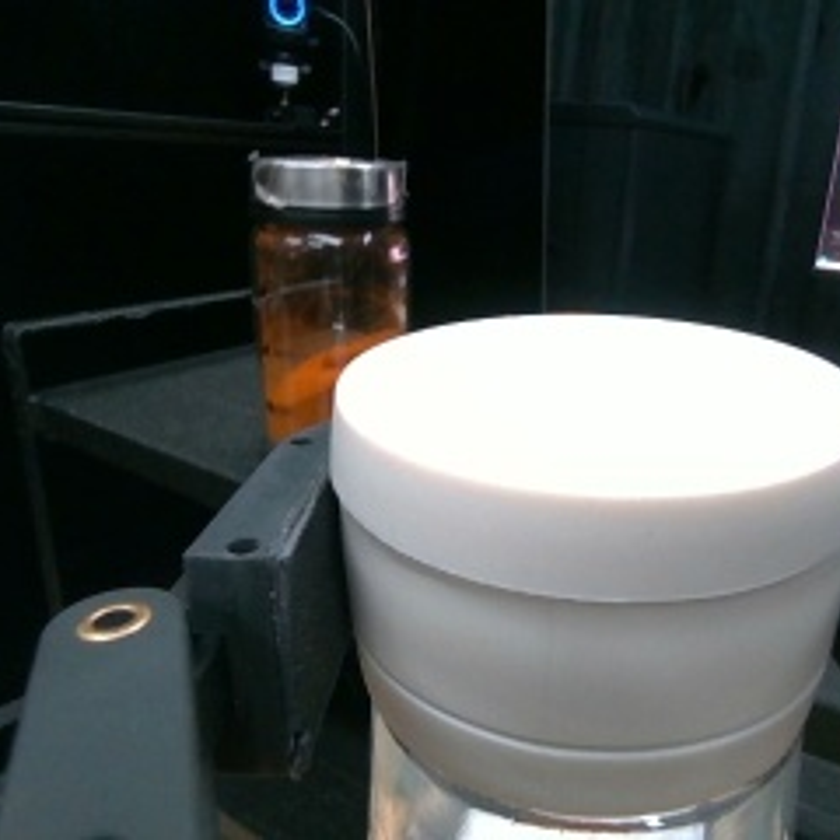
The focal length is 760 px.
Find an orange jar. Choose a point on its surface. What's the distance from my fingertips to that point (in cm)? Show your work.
Where the fingertips would meet: at (573, 464), depth ≈ 11.2 cm
Orange jar: at (330, 288), depth ≈ 26.5 cm
Ahead = object depth - fingertip depth = 26.5 - 11.2 = 15.3 cm
Right of the fingertips ≈ -7.2 cm
Down from the fingertips ≈ -5.2 cm
Straight-line distance = √(ahead² + right² + down²) = √(15.3² + (-7.2)² + (-5.2)²) = 17.7 cm
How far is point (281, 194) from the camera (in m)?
0.253
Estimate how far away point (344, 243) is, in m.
0.262
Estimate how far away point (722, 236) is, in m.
2.346
